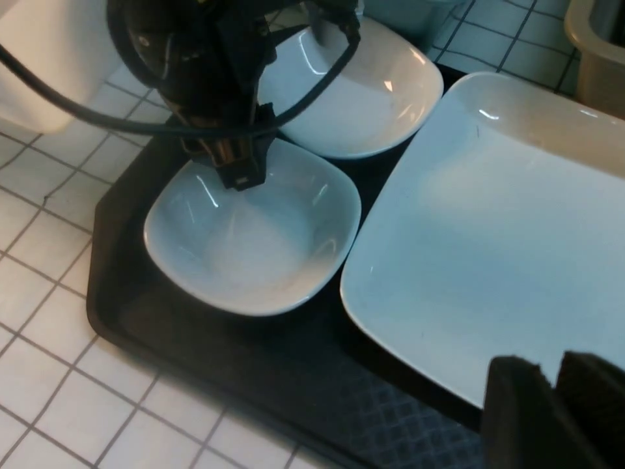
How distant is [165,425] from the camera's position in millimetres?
346

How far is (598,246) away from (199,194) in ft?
0.888

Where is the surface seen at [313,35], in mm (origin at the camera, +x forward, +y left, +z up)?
(460, -1, 154)

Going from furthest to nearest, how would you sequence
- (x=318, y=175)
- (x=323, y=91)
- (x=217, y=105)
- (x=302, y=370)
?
1. (x=323, y=91)
2. (x=318, y=175)
3. (x=302, y=370)
4. (x=217, y=105)

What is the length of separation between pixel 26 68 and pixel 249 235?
0.582ft

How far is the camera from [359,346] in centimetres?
36.4

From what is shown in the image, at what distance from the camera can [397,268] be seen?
0.388 m

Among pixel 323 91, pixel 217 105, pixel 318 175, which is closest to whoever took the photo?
pixel 217 105

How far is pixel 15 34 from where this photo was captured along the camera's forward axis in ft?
1.212

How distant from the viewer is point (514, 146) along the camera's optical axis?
436 millimetres

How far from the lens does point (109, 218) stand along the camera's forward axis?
38.6 centimetres

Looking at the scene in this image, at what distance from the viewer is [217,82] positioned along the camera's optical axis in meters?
0.308

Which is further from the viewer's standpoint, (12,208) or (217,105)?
(12,208)

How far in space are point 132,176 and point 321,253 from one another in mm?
137

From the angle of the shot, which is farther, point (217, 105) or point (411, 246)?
point (411, 246)

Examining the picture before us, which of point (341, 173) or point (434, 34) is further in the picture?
point (434, 34)

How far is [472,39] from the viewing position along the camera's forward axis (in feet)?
1.632

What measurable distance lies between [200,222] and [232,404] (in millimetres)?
125

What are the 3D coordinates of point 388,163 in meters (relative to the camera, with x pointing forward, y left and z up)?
(0.432, -0.056, 0.052)

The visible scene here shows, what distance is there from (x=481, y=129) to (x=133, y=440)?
0.319 meters

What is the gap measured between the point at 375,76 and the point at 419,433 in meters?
0.269

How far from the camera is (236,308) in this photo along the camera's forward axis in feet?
1.145

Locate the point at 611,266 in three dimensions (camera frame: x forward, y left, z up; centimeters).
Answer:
(38.5, -19.7, -2.1)
